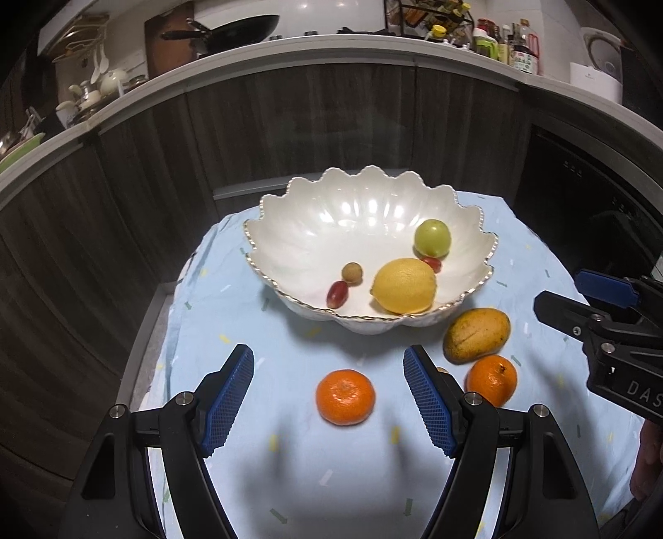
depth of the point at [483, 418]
The depth is 6.0 cm.
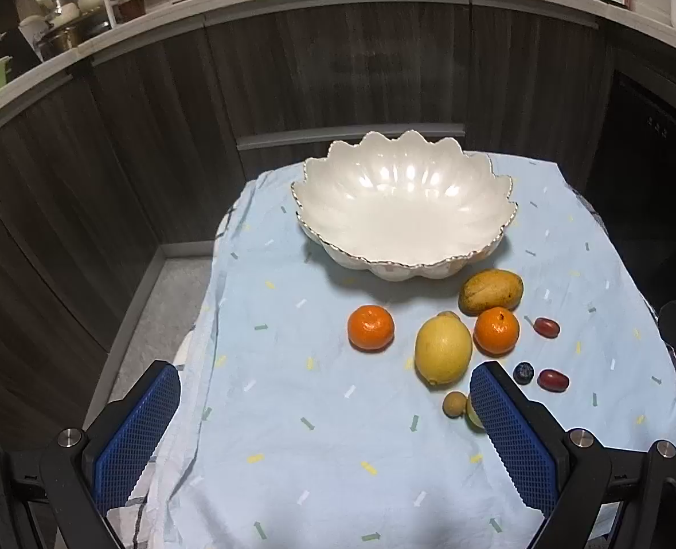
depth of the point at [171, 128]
The depth is 79.3 cm.
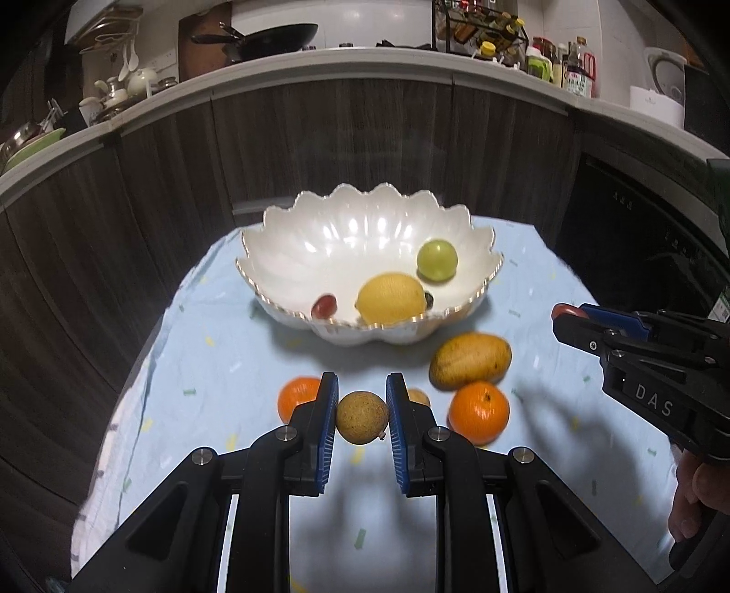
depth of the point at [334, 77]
The depth is 47.1 cm.
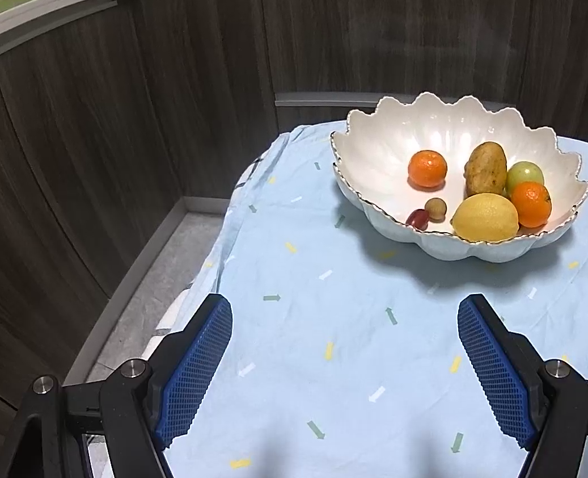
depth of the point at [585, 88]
The depth is 53.5 cm.
